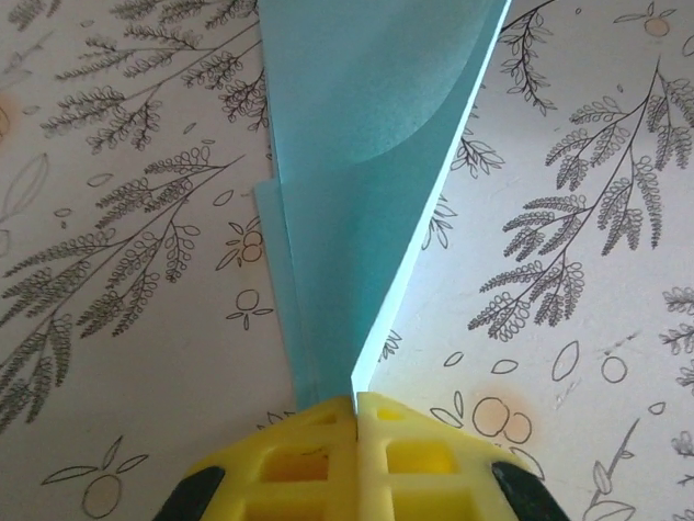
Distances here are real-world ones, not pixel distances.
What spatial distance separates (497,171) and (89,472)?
4.97 inches

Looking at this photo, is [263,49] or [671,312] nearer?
[671,312]

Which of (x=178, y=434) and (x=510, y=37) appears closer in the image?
(x=178, y=434)

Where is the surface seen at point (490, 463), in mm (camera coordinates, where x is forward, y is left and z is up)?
(63, -21, -30)

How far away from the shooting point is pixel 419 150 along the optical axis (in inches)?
4.85

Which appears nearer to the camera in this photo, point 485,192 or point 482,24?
point 485,192

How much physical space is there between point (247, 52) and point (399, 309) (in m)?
0.098

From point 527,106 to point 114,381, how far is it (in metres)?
0.137

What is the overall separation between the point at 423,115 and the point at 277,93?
1.79 inches

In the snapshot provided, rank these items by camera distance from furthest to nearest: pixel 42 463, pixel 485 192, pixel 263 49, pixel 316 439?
pixel 263 49, pixel 485 192, pixel 42 463, pixel 316 439

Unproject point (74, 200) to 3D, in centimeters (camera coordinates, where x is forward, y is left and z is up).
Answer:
(11.9, 7.7, 1.7)

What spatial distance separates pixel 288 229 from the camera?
0.115 meters

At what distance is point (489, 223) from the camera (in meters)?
0.115

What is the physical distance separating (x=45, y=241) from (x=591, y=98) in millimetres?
164

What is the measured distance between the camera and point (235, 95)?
0.132 metres

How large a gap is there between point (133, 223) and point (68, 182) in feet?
0.082

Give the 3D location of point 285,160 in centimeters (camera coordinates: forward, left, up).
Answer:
(12.3, 1.8, 2.9)

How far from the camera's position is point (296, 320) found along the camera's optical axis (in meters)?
0.106

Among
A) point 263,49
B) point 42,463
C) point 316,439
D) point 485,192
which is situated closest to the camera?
point 316,439

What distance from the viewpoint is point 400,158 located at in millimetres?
122

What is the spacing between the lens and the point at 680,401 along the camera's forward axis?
0.098m

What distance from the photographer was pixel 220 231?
11.5cm

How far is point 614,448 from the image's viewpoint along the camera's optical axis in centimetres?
9.4
